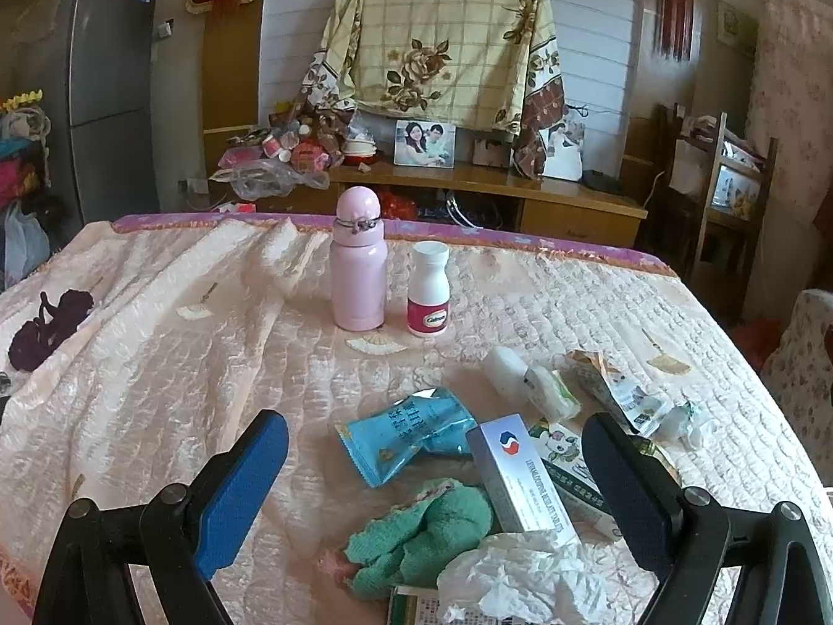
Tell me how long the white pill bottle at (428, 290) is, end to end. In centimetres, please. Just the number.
10.8

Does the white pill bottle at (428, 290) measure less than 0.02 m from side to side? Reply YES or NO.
NO

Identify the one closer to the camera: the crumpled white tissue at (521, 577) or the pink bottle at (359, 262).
crumpled white tissue

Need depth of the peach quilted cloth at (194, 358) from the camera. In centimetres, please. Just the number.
37.2

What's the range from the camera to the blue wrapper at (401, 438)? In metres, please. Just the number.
0.299

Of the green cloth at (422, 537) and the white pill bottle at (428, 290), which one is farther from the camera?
white pill bottle

